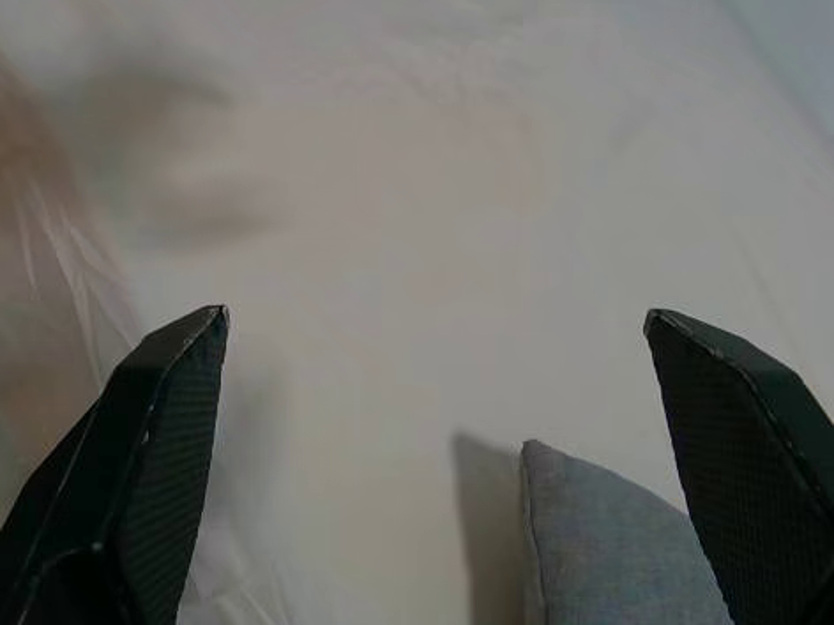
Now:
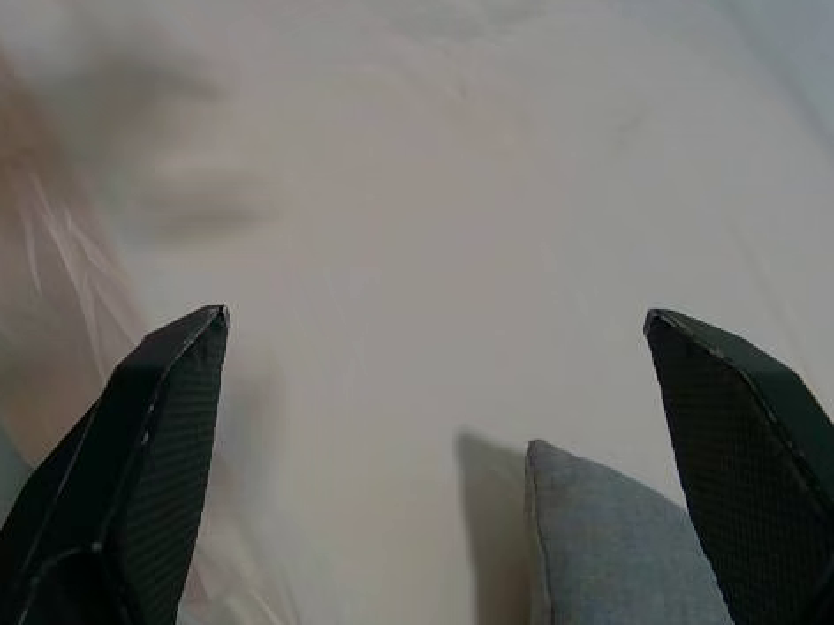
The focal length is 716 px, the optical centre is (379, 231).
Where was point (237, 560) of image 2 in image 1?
[232, 561]
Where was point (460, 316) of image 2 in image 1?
[456, 318]
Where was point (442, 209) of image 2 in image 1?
[439, 210]
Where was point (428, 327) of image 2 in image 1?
[425, 328]
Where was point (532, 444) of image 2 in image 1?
[527, 444]
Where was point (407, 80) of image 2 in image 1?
[405, 82]
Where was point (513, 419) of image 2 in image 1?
[508, 420]
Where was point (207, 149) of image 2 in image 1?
[204, 150]
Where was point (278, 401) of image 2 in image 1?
[274, 402]
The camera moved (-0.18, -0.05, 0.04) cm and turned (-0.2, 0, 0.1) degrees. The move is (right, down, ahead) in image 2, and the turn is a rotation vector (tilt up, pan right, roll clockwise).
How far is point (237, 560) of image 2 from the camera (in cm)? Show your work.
In image 1: (232, 561)
Lens distortion: small
With the camera's turn undone = (232, 561) rotated by (0.2, 0, -0.1) degrees = (233, 558)
Shift in x = 233 − 237 = -4 px, too small to triangulate
Depth ≈ 28.9 cm
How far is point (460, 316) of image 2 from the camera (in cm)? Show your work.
In image 1: (456, 318)
Lens distortion: small
With the camera's turn undone = (456, 318) rotated by (0.2, 0, -0.1) degrees = (456, 315)
Shift in x = 456 − 460 = -4 px, too small to triangulate
Depth ≈ 37.8 cm
